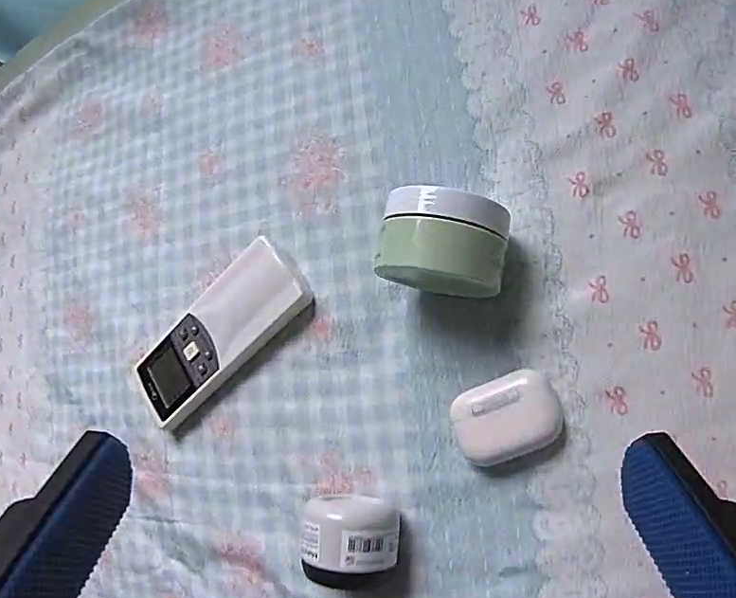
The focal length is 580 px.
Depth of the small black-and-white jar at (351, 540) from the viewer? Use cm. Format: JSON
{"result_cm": 29.3}
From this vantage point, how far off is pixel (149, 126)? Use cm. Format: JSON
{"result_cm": 47.5}
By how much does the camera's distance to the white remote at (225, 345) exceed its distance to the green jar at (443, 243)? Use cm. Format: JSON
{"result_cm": 10.2}
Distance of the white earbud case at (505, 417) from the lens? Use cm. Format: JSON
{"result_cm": 29.8}
